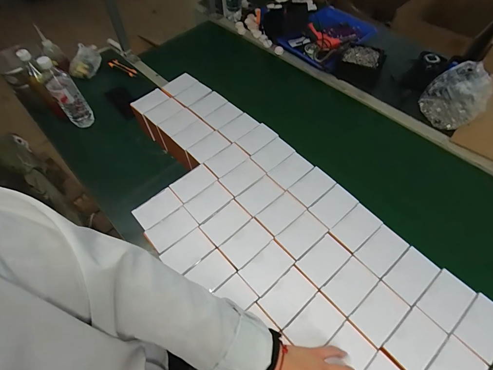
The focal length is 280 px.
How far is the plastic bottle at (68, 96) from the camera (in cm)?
84.4
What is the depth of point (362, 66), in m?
0.968
